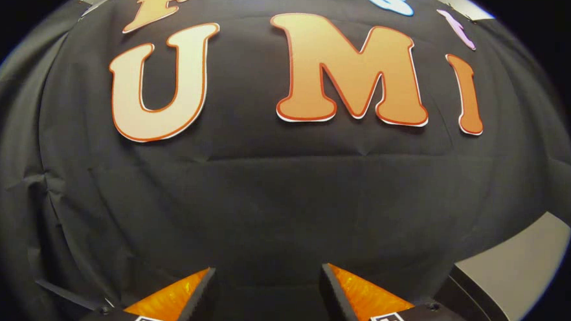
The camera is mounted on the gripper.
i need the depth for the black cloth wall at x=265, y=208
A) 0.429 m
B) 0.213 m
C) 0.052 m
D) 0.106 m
A
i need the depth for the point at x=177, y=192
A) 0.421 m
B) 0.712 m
A
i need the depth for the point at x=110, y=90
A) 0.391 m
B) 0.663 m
A
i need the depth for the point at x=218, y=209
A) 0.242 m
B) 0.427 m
B
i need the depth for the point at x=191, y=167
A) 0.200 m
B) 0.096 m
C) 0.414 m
C
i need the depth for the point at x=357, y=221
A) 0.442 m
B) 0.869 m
A
